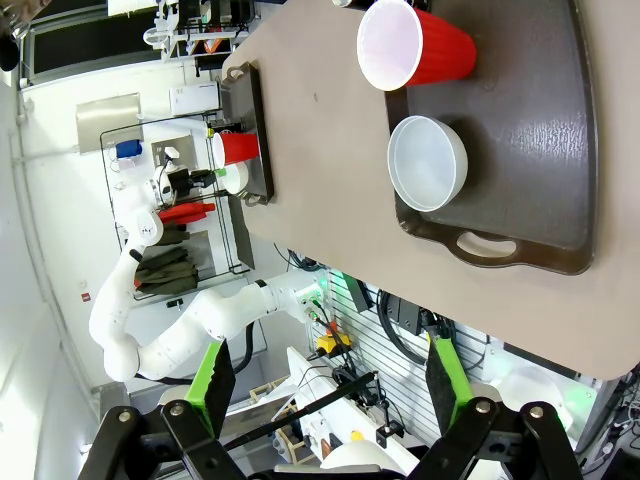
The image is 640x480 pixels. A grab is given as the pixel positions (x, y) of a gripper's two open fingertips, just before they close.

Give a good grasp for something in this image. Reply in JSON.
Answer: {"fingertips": [[449, 169], [486, 152]]}

